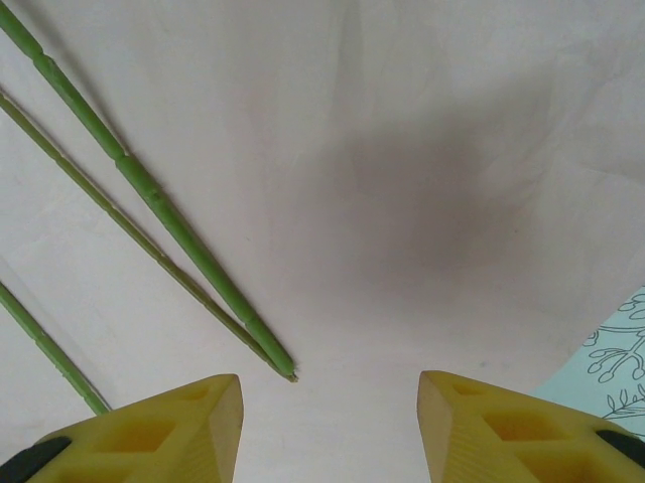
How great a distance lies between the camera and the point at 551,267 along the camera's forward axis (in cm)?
12.0

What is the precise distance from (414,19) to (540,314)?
0.10 m

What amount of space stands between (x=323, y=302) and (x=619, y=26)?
11.5 centimetres

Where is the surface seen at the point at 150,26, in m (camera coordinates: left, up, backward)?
(0.052, 0.064, -0.116)

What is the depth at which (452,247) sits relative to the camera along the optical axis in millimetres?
125

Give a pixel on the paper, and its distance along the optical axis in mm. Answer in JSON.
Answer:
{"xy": [424, 181], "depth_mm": 118}

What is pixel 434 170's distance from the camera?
4.55 inches

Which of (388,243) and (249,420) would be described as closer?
(388,243)

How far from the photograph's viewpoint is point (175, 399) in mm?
76

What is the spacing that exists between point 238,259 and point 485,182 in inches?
3.50

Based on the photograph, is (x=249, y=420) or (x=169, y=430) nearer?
(x=169, y=430)

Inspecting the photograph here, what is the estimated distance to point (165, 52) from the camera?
11.8 centimetres

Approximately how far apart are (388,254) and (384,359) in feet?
0.15

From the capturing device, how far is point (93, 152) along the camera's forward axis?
0.14 metres

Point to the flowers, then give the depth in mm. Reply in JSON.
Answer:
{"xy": [152, 193], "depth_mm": 140}

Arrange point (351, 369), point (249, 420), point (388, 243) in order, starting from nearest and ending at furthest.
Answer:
1. point (388, 243)
2. point (351, 369)
3. point (249, 420)

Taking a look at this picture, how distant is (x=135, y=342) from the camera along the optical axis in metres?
0.18

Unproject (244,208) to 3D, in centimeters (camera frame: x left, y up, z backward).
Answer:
(2.8, 1.1, -13.7)

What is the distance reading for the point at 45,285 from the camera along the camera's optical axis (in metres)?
0.18
